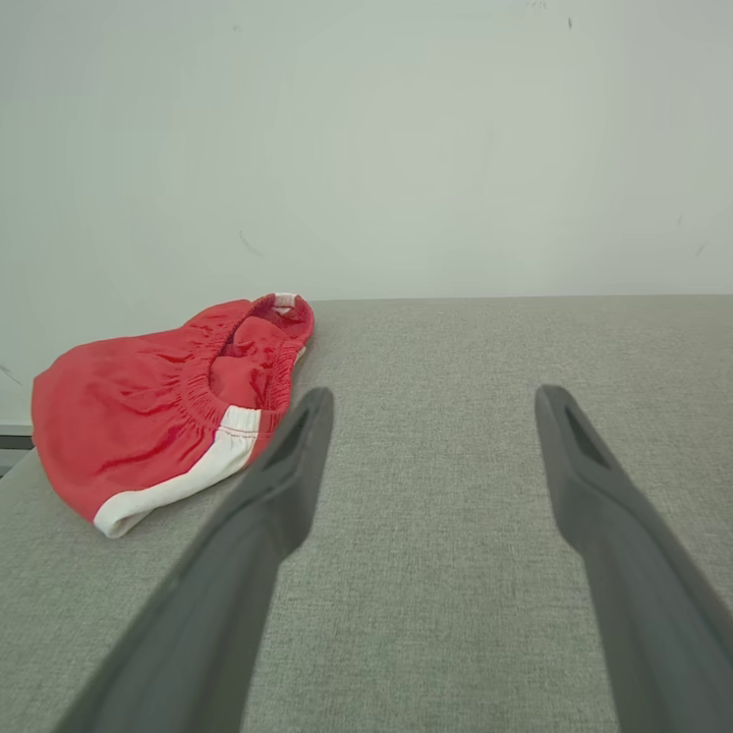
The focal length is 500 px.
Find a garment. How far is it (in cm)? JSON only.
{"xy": [158, 405], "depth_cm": 31.6}
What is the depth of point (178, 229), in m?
0.65
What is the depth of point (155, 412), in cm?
31.4
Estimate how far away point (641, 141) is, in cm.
56.6
